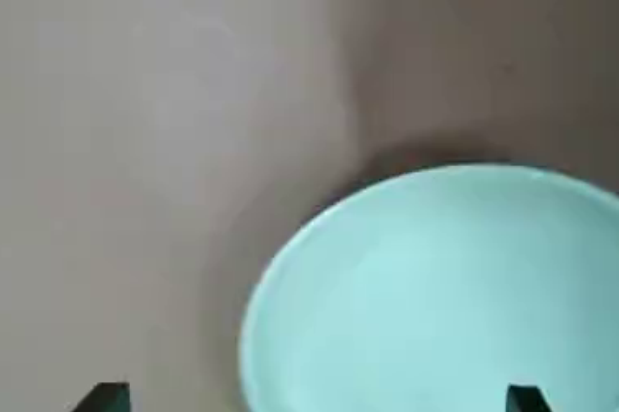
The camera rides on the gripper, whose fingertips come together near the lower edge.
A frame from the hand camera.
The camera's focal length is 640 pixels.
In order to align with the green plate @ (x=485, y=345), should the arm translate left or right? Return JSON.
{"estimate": "right"}

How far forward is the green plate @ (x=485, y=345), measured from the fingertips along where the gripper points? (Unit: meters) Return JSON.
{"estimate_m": 0.131}

